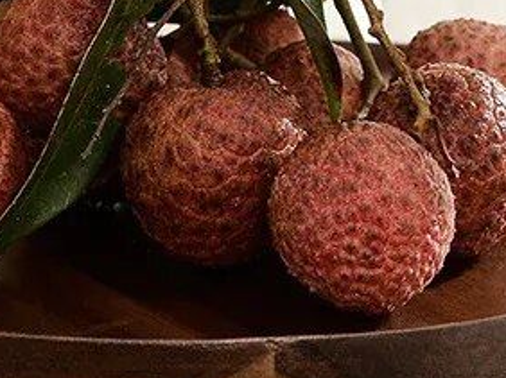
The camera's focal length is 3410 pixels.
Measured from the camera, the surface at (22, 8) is 673 millimeters away.
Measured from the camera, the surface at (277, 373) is 601 millimeters away.
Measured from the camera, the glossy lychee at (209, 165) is 640 millimeters away.
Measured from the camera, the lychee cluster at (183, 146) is 641 millimeters away.
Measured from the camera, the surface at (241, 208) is 647 millimeters away.
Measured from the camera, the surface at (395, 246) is 616 millimeters away.
